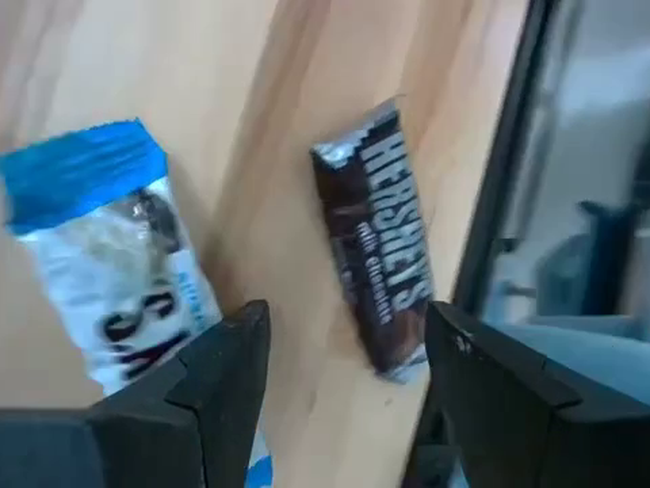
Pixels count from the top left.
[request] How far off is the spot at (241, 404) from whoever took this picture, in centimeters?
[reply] 7.7
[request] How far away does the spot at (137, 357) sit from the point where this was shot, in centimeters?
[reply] 8.1
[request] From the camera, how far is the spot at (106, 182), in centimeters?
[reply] 7.6
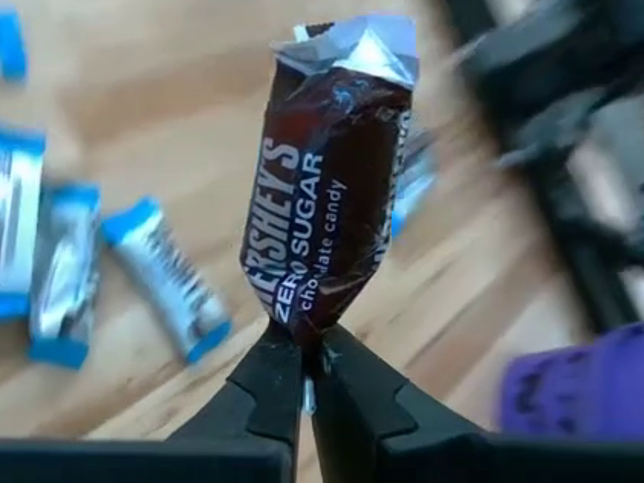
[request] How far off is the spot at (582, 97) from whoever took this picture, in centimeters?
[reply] 45.9
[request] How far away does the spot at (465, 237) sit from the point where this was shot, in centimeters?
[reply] 44.6
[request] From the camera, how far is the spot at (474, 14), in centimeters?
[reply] 51.8
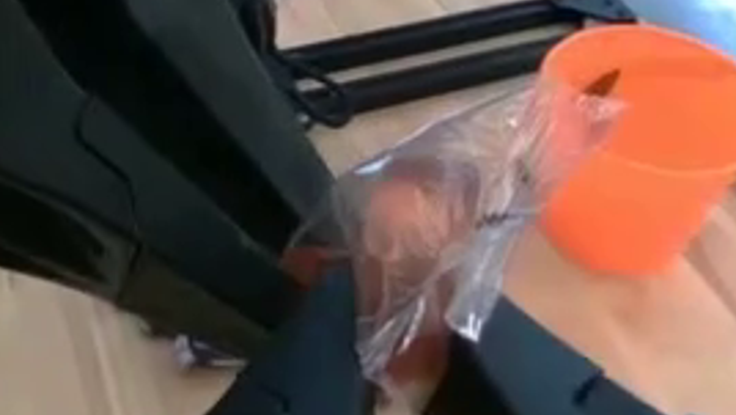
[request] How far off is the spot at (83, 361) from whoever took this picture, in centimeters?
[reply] 54.3
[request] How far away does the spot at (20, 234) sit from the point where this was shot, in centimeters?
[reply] 12.6
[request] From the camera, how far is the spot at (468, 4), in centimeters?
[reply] 82.5
